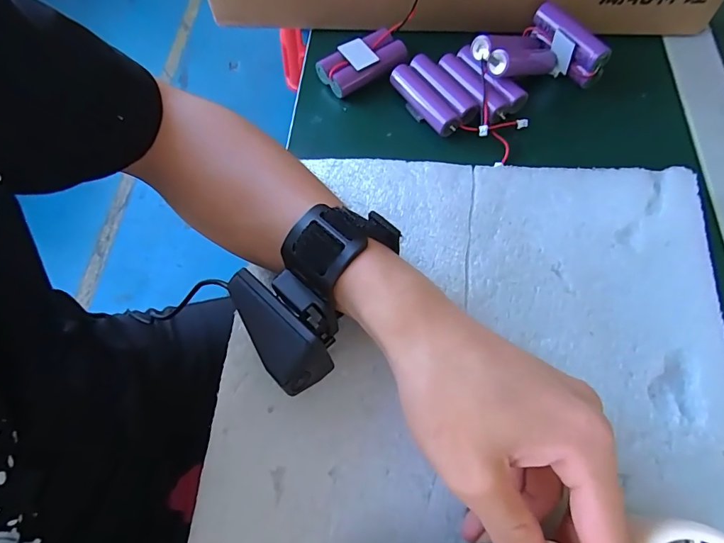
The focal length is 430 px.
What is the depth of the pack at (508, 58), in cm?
32.4
